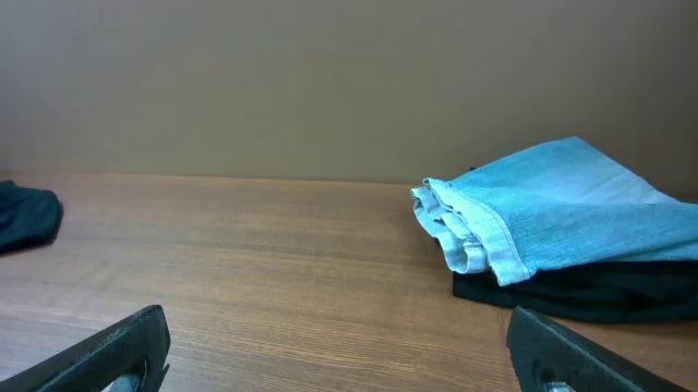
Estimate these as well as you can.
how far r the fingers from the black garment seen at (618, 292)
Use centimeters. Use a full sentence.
The black garment seen at (618, 292) sits 35.6 cm from the gripper's fingertips.
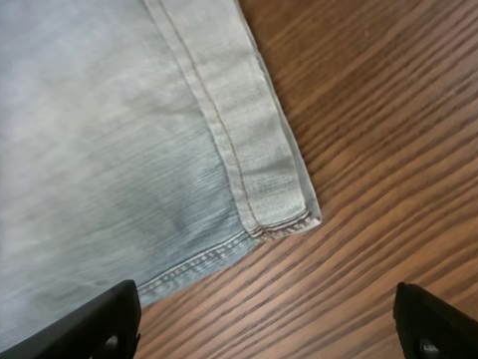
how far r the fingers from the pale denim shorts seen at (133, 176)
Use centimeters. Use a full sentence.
The pale denim shorts seen at (133, 176) sits 10.5 cm from the gripper's fingertips.
